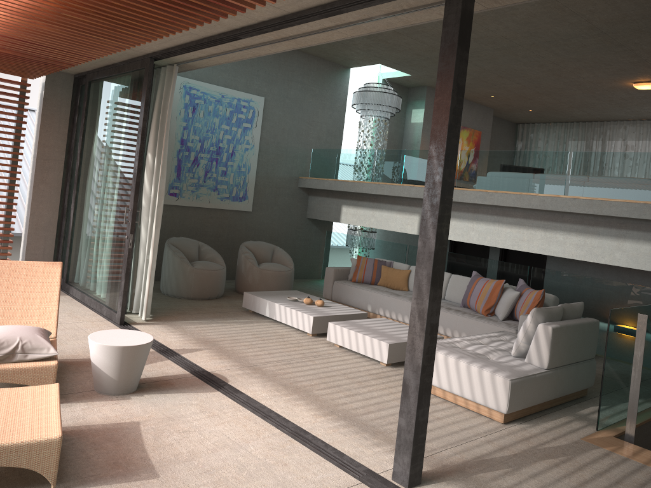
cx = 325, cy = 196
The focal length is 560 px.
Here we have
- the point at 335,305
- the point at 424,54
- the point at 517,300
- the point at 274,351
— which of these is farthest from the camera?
the point at 424,54

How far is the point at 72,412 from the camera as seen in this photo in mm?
3786

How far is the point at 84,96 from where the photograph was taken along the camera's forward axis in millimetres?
7530

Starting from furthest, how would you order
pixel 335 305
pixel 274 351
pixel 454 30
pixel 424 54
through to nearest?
pixel 424 54, pixel 335 305, pixel 274 351, pixel 454 30

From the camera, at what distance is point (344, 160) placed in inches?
399

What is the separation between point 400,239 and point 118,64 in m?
6.53

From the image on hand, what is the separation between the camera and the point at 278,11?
4198 millimetres

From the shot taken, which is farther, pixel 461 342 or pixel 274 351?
pixel 274 351

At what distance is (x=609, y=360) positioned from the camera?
4538 mm

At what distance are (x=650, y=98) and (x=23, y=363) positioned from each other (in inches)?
456

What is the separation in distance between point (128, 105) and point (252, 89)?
3691 mm

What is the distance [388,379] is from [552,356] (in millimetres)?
1458

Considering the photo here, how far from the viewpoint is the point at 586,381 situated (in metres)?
5.22

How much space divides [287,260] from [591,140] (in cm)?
918

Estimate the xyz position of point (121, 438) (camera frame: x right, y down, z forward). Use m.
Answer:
(-1.27, 1.50, 3.49)

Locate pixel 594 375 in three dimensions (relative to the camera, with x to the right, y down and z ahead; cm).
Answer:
(256, 170, 534)

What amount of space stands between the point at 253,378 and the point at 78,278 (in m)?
3.47

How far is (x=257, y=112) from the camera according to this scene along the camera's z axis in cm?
996

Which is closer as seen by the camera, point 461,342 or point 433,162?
point 433,162

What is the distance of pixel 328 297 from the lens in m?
8.48

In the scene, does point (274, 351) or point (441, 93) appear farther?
point (274, 351)

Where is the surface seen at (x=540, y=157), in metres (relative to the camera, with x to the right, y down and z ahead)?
(2.81, -0.52, 7.35)

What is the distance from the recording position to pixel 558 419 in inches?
183
